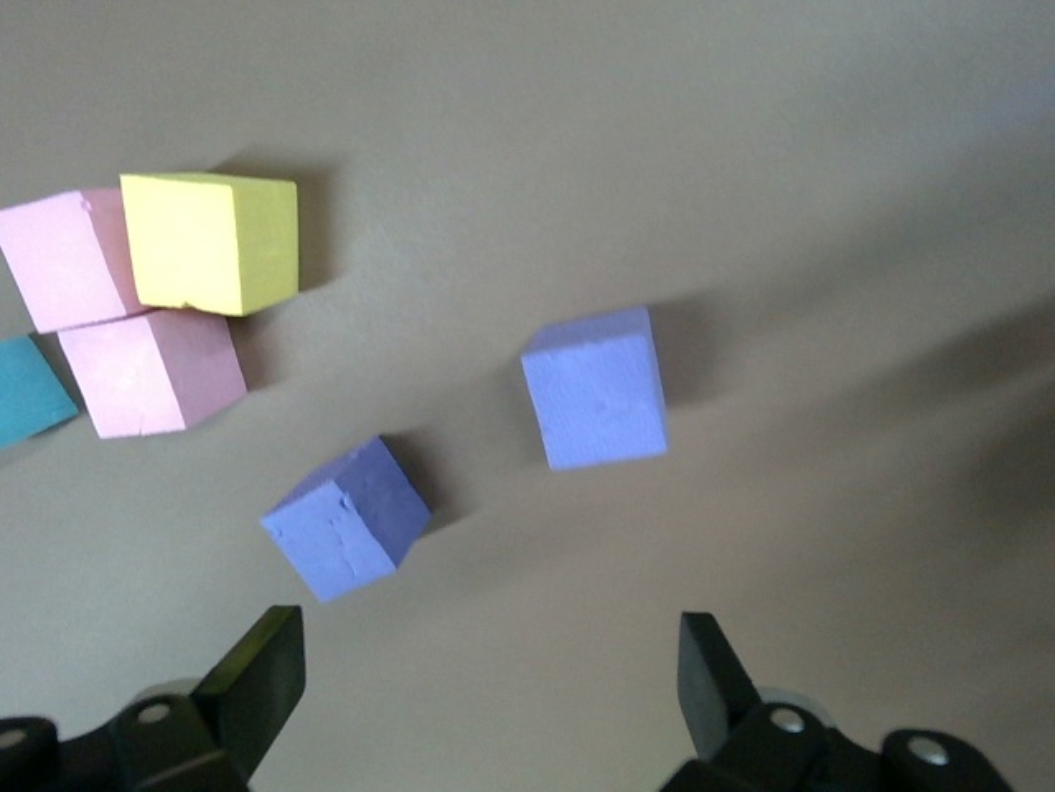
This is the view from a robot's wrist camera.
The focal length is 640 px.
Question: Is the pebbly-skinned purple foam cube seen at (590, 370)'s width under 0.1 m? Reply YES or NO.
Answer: YES

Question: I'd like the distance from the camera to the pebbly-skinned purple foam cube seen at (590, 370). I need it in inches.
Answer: About 11.6 in.

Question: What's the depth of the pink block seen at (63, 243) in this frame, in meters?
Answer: The camera is 0.322 m from the pink block seen at (63, 243).

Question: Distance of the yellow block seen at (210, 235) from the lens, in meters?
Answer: 0.307 m.

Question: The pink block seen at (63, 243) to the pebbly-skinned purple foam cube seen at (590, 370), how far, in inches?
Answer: My estimate is 10.8 in.

